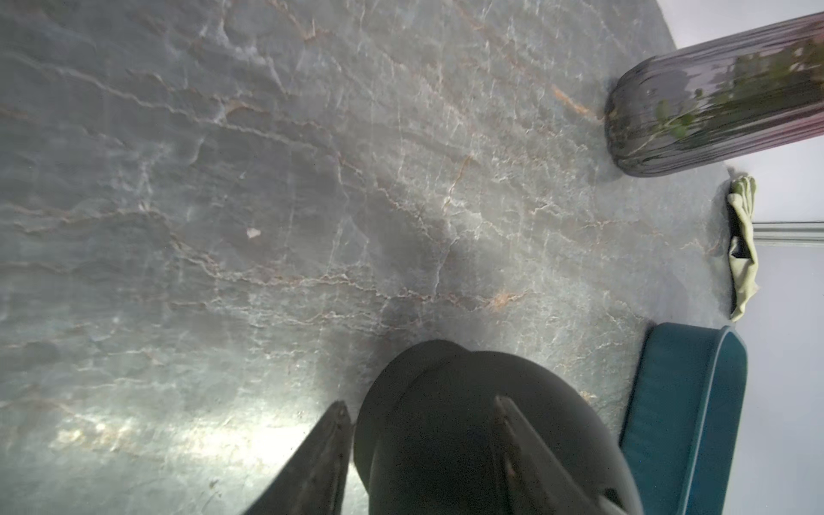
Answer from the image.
To touch the dark vase located at 716,101, the robot must shift its gripper 23.5 centimeters right, 8.6 centimeters up and 18.9 centimeters forward.
